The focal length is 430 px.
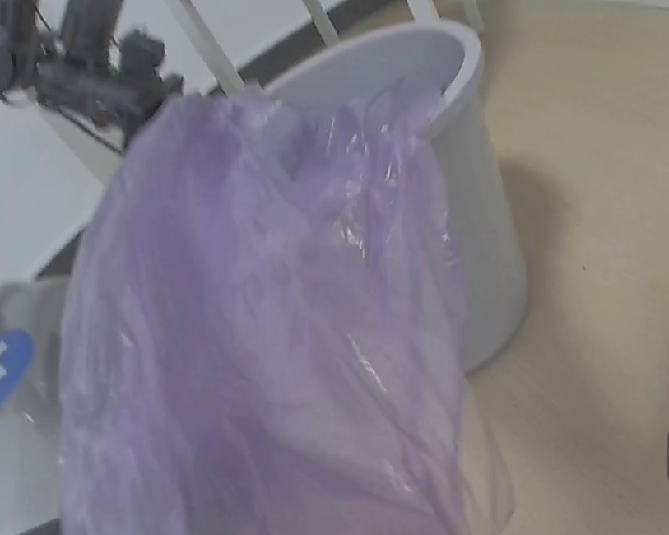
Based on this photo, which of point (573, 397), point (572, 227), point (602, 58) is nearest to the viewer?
point (573, 397)

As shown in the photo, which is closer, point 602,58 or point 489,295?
point 489,295

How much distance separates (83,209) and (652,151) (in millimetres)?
1234

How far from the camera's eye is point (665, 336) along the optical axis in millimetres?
271

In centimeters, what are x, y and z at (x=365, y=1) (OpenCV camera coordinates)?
(6.0, -85.9, 124.7)

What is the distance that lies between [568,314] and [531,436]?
0.379 feet

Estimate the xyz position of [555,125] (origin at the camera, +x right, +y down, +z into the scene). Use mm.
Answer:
(289, -191, 495)

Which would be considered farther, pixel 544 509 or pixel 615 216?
pixel 615 216

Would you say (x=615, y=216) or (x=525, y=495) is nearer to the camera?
(x=525, y=495)

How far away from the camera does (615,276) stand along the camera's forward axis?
0.329 m

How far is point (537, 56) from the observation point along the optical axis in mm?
629

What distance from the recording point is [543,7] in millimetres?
744

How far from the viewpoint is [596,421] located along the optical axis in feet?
0.893

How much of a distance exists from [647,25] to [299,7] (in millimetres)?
1020

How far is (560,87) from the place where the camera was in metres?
0.543

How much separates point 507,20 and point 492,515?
3.025 ft

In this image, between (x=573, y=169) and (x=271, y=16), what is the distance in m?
1.122

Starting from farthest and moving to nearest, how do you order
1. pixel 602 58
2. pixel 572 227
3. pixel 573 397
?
pixel 602 58, pixel 572 227, pixel 573 397

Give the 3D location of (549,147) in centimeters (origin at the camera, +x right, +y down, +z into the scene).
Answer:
(26.6, -15.2, 47.6)

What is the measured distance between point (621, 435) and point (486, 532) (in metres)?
0.122

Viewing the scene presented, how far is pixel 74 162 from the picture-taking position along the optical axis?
103.1 centimetres

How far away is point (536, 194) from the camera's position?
0.443m

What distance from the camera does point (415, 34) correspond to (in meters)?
0.299
